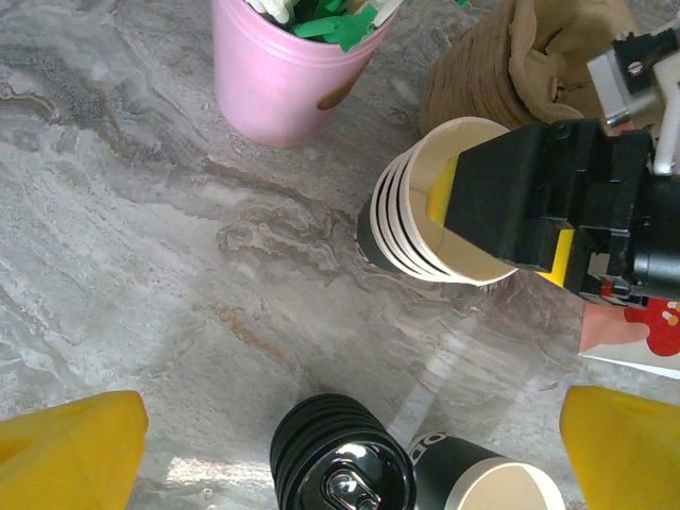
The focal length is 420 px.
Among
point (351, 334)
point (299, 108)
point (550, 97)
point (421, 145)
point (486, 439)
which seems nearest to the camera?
point (421, 145)

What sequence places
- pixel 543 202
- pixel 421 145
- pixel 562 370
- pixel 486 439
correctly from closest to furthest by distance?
pixel 543 202
pixel 421 145
pixel 486 439
pixel 562 370

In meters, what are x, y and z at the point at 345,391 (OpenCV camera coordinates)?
(0.001, 0.117, 0.357)

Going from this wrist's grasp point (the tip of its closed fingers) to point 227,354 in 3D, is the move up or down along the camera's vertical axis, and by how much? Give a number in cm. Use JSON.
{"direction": "down", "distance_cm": 4.4}

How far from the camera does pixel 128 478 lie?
0.289ft

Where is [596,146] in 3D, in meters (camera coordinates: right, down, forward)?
(0.101, -0.044, 0.166)

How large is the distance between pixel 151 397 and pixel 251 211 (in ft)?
0.54

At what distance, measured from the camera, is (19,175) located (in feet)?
1.00

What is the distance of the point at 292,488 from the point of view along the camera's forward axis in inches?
9.81

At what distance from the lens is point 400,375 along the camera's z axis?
372mm

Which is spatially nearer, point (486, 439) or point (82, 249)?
point (82, 249)

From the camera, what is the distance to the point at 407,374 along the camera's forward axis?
14.70 inches

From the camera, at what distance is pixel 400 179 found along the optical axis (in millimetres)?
219

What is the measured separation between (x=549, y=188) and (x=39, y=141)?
1.143 feet

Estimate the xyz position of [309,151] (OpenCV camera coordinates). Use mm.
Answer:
(-31, -91, 366)

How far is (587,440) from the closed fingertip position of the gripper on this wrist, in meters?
0.05

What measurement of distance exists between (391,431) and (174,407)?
0.18 m

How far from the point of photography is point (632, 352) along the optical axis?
1.230ft

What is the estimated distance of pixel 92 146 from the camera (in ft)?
1.05

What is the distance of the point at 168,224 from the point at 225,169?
6.4 cm

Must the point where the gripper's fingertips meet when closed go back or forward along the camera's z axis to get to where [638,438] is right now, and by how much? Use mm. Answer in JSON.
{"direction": "back", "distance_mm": 23}

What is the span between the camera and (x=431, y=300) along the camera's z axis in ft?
1.27

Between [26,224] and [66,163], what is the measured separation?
0.177 feet

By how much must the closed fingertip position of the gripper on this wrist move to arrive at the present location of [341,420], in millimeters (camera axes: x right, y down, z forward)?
(-4, 77, 189)

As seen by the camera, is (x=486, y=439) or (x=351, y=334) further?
(x=486, y=439)

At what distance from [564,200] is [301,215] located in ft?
0.76
